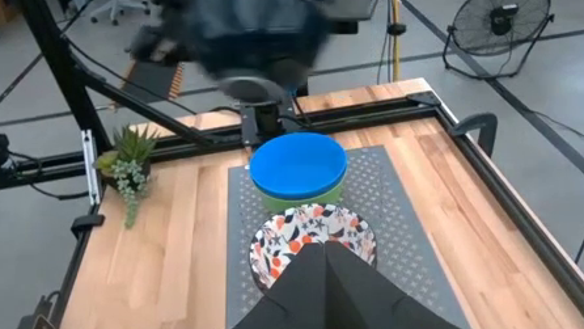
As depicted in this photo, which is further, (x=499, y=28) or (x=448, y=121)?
(x=499, y=28)

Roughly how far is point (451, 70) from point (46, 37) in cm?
269.9

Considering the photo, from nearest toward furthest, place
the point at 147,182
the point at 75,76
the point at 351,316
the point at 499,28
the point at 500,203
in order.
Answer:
the point at 351,316, the point at 500,203, the point at 75,76, the point at 147,182, the point at 499,28

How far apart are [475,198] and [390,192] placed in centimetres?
26.3

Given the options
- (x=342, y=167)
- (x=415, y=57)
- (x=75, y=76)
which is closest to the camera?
(x=342, y=167)

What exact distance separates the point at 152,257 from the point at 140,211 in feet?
0.44

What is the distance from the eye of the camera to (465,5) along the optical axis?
2665 millimetres

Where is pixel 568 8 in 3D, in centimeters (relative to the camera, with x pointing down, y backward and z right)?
(-125.9, -352.6, 224.3)

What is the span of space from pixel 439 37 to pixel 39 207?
3013 mm

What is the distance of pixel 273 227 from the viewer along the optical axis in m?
0.43

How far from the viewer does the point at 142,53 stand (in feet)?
1.47

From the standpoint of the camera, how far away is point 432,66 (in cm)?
301.3

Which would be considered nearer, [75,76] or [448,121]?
[75,76]

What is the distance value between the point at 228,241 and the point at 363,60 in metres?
2.86

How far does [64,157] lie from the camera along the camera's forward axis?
0.96m

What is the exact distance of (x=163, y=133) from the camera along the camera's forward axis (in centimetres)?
95.3

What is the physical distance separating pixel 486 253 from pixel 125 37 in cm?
422.1

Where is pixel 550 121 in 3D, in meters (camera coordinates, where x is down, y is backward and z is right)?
(-0.234, -2.343, 1.410)

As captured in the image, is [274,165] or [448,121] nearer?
[274,165]

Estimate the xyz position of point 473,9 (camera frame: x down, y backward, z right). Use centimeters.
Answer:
(-94.6, -266.8, 111.3)

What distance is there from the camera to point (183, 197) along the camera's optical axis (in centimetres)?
82.8

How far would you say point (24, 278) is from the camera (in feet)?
6.16

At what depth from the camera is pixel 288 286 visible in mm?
77
